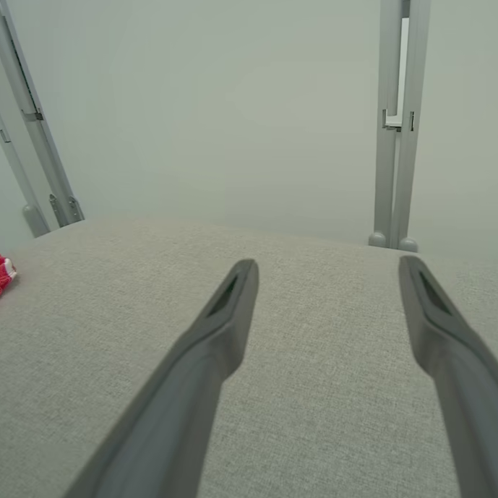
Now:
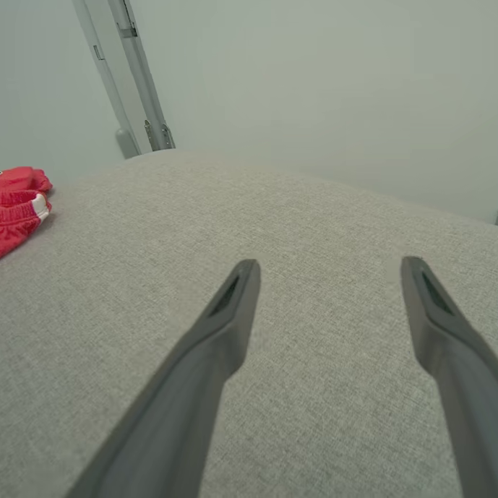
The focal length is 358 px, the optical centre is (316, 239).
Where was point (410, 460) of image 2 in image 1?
[303, 352]
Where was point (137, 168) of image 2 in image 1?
[76, 234]
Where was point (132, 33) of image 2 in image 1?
[37, 117]
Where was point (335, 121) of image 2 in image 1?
[238, 183]
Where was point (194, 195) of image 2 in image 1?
[137, 247]
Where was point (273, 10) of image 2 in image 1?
[178, 102]
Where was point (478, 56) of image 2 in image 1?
[334, 134]
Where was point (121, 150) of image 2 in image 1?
[28, 224]
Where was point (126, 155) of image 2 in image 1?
[34, 228]
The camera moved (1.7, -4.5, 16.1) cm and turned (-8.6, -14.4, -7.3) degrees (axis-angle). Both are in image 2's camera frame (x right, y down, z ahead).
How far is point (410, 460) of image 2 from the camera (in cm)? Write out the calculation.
Same point in image 1: (303, 352)
Lens distortion: small
Without the rotation = (303, 352) rotated by (8.6, 14.4, 7.3) degrees = (382, 300)
Parallax in y = 300 − 460 = -160 px
Pixels from centre = 300 − 239 = 61 px
Depth = (focal length × move down − pixels from centre × move ahead) ÷ parallax = (358 × (-4.5) − 61 × 16.1) ÷ (-160) = (-1611 − 982.1) ÷ (-160) = -2593.1 ÷ (-160) = 16.2 cm
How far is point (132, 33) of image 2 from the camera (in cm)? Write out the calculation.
Same point in image 1: (37, 117)
Lens distortion: too large to triangulate
Depth by eye ≈ 95.3 cm
